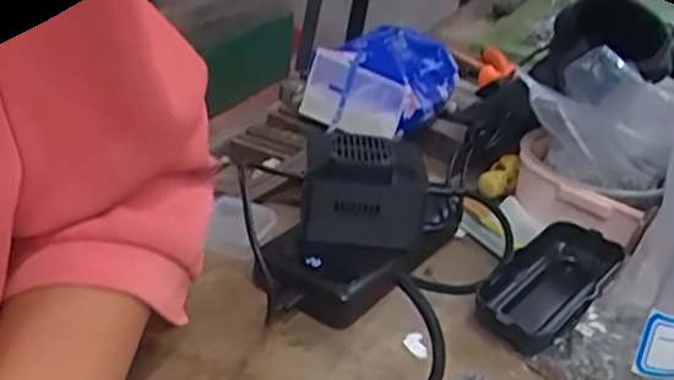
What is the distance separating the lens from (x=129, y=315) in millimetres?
296

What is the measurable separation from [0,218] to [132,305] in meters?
0.068

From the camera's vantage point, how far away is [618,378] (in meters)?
0.375

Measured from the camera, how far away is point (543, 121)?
50.0 cm

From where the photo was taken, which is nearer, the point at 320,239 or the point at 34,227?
the point at 34,227

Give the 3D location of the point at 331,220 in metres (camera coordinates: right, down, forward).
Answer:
(-0.003, 0.018, 0.438)

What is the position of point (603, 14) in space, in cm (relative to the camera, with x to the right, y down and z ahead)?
(19.0, -12.5, 51.5)

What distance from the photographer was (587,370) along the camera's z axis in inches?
15.17

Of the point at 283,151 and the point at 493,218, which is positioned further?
the point at 283,151

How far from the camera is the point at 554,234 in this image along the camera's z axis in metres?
0.481

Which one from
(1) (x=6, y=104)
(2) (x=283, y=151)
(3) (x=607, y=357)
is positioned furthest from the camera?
(2) (x=283, y=151)

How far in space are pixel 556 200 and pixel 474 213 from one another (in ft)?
0.204

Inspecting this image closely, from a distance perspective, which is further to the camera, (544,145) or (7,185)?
(544,145)

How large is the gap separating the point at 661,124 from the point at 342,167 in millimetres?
216

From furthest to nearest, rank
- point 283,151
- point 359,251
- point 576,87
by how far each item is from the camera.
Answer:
point 283,151, point 576,87, point 359,251

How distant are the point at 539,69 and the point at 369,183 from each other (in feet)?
0.700

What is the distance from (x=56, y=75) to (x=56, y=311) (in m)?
0.087

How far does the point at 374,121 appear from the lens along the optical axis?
1.847 feet

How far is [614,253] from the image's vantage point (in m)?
0.462

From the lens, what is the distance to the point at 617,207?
0.462 m

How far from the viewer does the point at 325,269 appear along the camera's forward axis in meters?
0.429

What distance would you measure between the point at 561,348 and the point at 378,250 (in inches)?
4.65

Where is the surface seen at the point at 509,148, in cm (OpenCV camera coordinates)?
(13.1, -3.1, 55.1)
